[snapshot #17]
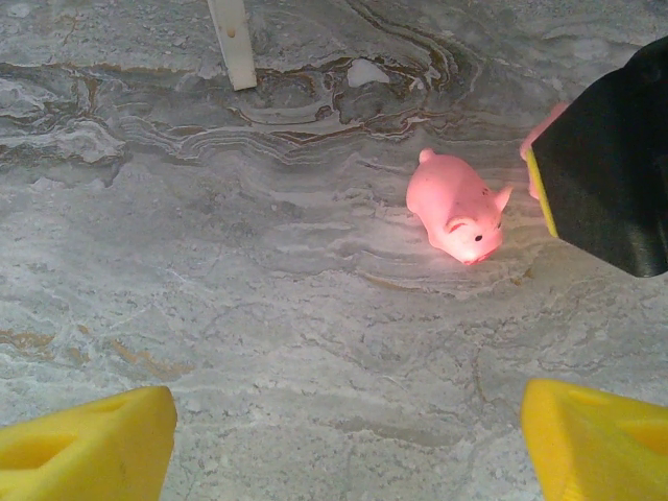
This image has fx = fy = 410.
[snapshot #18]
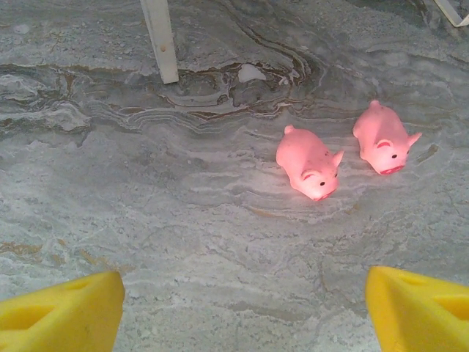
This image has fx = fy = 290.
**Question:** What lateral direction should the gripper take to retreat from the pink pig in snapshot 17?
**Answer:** left

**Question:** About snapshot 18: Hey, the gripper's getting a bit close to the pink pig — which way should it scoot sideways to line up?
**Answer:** right

